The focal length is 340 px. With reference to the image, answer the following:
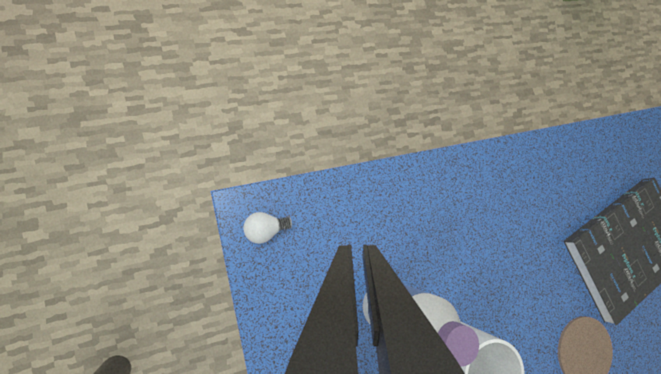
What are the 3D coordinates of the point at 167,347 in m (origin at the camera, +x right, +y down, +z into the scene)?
(-0.545, 0.537, 1.147)

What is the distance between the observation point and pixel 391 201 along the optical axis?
41.1cm

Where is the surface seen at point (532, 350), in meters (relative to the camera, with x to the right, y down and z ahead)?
(0.261, 0.211, 0.444)

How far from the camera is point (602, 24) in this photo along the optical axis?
1864 millimetres

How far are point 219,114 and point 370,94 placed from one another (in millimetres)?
616

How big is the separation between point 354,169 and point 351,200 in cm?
3.7

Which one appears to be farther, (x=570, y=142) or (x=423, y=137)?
(x=423, y=137)

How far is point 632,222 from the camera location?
492 millimetres

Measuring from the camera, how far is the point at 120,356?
110.2 centimetres

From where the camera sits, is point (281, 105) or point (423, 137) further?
point (423, 137)

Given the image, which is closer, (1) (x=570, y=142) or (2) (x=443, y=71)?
(1) (x=570, y=142)

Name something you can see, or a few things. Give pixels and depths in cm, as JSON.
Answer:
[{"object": "book", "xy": [621, 251], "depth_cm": 48.1}, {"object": "bulb", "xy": [264, 227], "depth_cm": 33.7}, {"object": "coaster", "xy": [585, 347], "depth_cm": 46.2}]

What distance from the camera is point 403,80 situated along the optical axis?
1.493m

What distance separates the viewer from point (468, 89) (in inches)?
62.23

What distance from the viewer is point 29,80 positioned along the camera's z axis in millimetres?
1116

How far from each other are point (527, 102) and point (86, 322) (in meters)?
2.009

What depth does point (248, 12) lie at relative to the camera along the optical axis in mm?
1336

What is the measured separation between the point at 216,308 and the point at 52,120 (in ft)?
2.698
